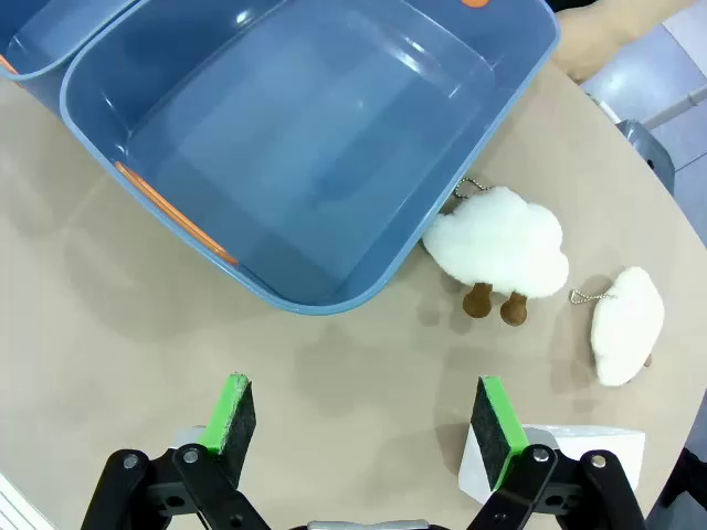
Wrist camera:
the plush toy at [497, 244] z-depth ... 0.243 m
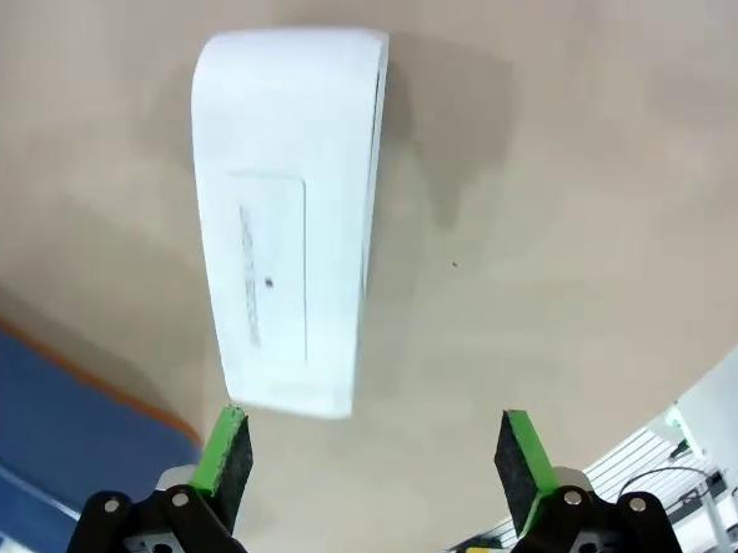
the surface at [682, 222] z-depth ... 0.187 m
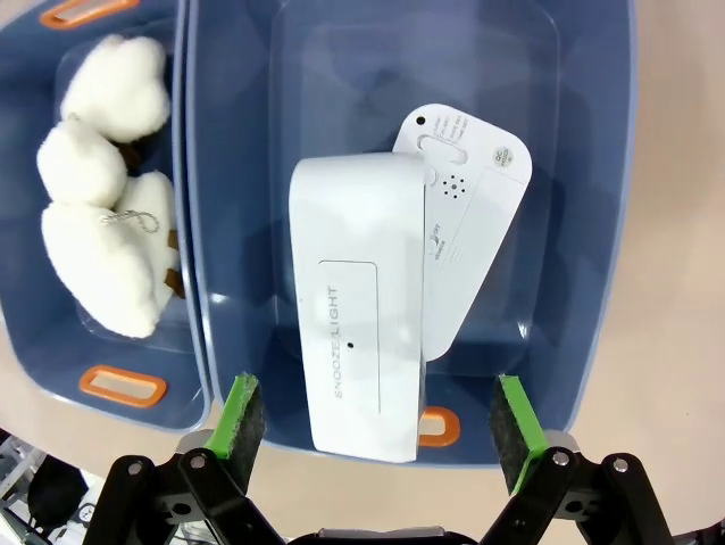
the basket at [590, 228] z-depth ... 0.186 m
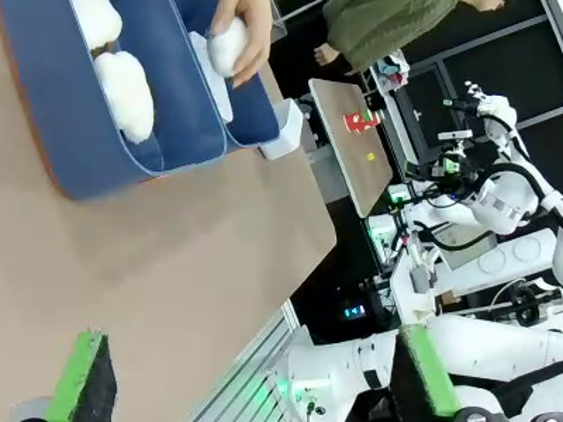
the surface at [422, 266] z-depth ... 2.547 m
